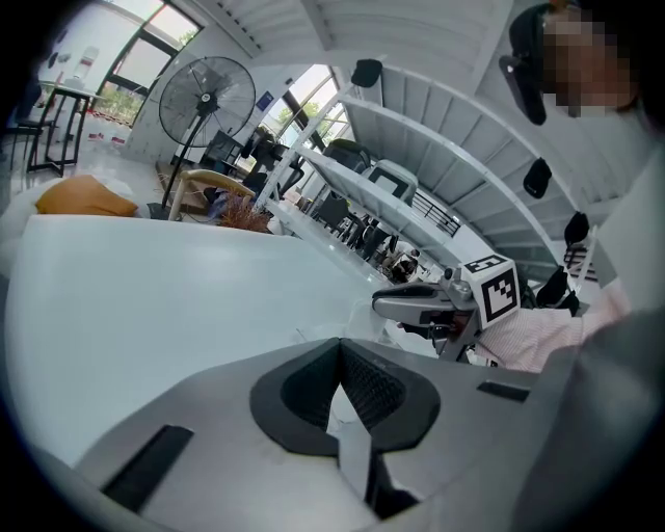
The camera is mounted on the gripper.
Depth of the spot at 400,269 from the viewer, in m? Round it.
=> Around 4.74 m
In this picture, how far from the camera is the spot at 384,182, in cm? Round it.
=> Around 80 cm
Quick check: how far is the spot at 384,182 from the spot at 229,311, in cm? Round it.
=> Around 92 cm
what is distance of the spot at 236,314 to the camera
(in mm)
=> Around 157 mm
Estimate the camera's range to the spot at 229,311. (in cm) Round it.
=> Around 15 cm
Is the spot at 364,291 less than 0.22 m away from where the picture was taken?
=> No
